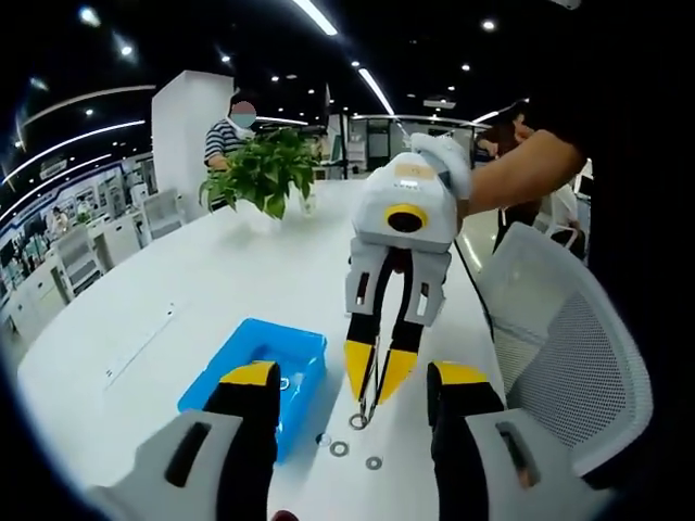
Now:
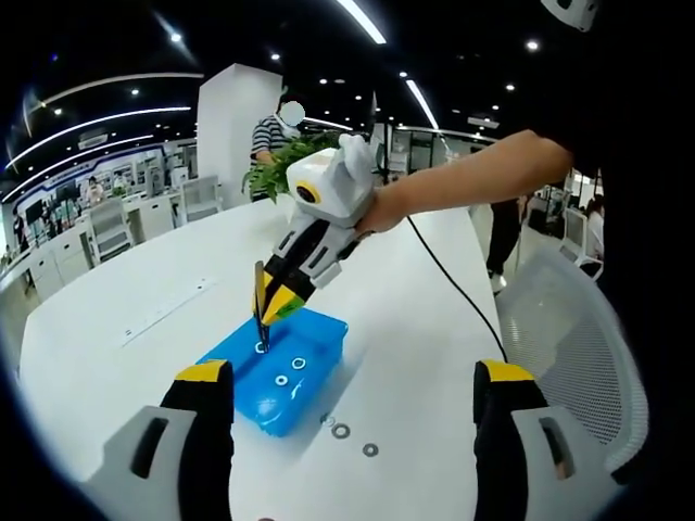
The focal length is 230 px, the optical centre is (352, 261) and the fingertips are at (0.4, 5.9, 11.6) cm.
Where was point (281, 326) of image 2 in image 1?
[260, 346]
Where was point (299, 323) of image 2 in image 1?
[278, 342]
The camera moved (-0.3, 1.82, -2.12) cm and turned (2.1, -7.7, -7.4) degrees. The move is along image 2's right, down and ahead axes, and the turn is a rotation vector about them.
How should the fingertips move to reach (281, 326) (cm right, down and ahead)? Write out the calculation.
Match in image 1: (260, 346)
Lens distortion: too large to triangulate
Estimated depth ≈ 32.9 cm
Right of the camera ≈ -10.8 cm
Down from the camera ≈ 9.8 cm
From the fingertips = (right, down, depth) - fingertips = (-10.8, 9.8, 32.9) - (0.4, 5.9, 11.6) = (-11.2, 3.9, 21.3) cm
Would the fingertips close on that exact spot? no
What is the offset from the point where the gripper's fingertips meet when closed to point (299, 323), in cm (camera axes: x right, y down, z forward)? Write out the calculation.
Match in image 1: (278, 342)
Lens distortion: too large to triangulate
Estimated depth ≈ 31.7 cm
Right of the camera ≈ -7.7 cm
Down from the camera ≈ 9.0 cm
From the fingertips = (right, down, depth) - fingertips = (-7.7, 9.0, 31.7) - (0.4, 5.9, 11.6) = (-8.1, 3.1, 20.1) cm
Would the fingertips close on that exact spot? no
